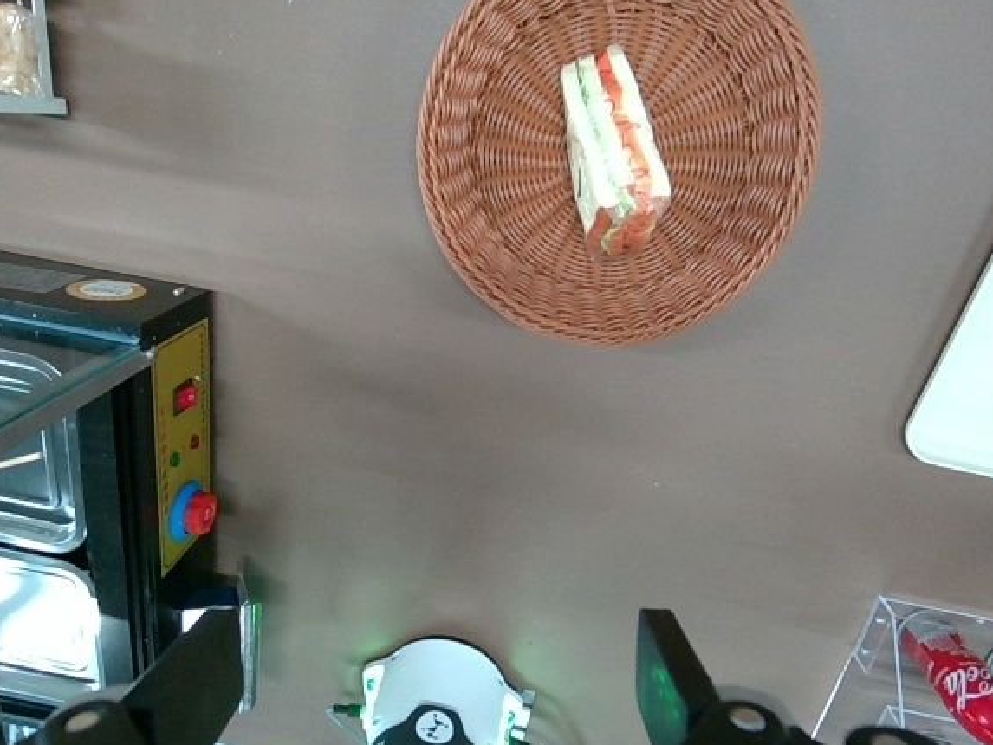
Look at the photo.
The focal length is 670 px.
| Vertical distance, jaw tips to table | 46.1 cm |
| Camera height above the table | 59.0 cm |
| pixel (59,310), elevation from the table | 12.0 cm |
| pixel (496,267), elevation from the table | 3.2 cm |
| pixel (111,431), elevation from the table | 13.3 cm |
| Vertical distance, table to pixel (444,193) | 4.2 cm |
